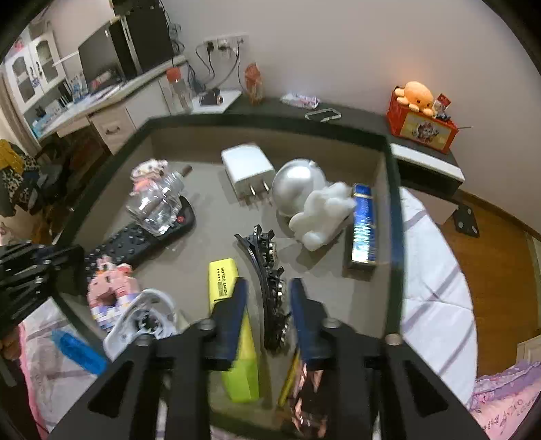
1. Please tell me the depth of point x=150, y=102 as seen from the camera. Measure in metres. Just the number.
0.760
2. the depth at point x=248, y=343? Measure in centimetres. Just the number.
11.7
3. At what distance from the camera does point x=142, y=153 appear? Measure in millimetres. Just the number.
225
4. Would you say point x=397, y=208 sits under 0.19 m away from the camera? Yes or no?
yes
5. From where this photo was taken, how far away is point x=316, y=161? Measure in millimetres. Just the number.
207
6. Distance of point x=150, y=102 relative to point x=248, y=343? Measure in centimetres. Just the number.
105.7
